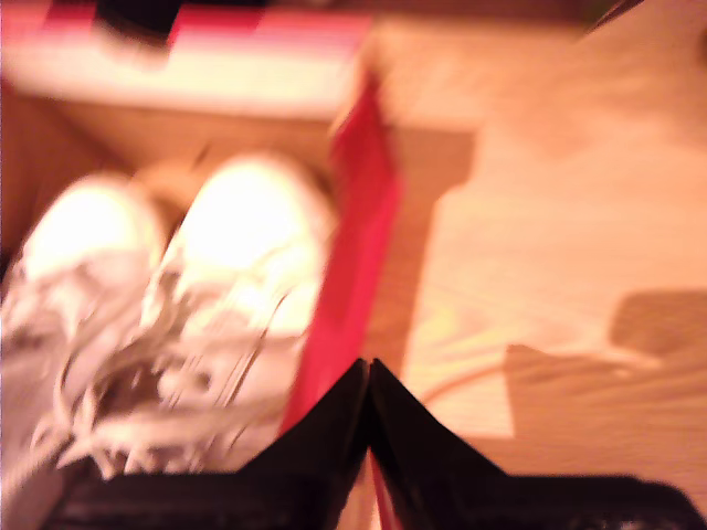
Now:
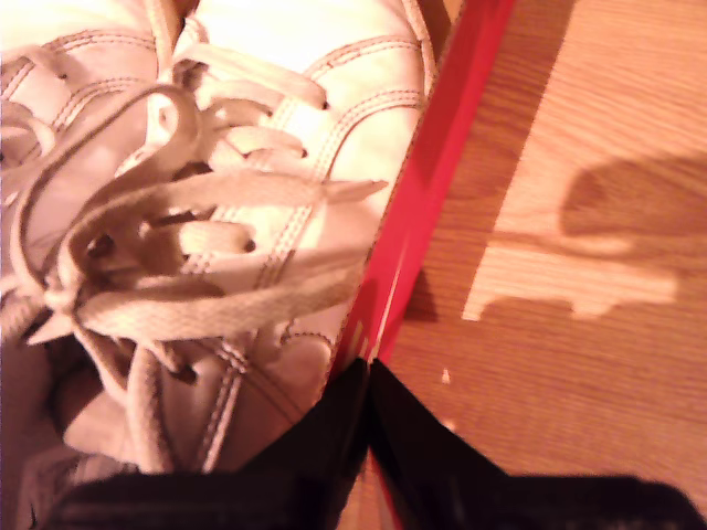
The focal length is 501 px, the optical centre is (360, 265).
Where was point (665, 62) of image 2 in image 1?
[508, 230]
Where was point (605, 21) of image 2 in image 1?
[464, 209]
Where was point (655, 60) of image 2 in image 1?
[501, 230]
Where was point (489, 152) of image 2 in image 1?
[399, 304]
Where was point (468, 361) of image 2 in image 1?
hidden
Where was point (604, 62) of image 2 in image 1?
[468, 235]
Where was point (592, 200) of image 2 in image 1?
[476, 330]
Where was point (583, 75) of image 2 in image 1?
[455, 245]
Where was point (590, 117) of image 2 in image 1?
[464, 273]
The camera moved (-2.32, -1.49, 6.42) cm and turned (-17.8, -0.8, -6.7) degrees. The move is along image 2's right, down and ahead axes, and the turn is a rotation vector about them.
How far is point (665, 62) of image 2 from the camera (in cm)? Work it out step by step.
Same point in image 1: (508, 230)
Lens distortion: small
Without the rotation = (508, 230) rotated by (17.8, 0.8, 6.7) degrees = (539, 85)
Shift in x = 539 − 665 = -126 px
Pixels from centre = 539 − 360 = 179 px
Depth = (focal length × move right − pixels from centre × move ahead) / shift = (501 × (-2.32) − 179 × 6.42) / (-126) = (-1162.32 − 1149.18) / (-126) = -2311.5 / (-126) = 18.3 cm
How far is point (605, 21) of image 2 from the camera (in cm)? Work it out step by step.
Same point in image 1: (464, 209)
Lens distortion: small
Without the rotation = (464, 209) rotated by (17.8, 0.8, 6.7) degrees = (497, 55)
Shift in x = 497 − 605 = -108 px
Pixels from centre = 497 − 360 = 137 px
Depth = (focal length × move right − pixels from centre × move ahead) / shift = (501 × (-2.32) − 137 × 6.42) / (-108) = (-1162.32 − 879.54) / (-108) = -2041.86 / (-108) = 18.9 cm
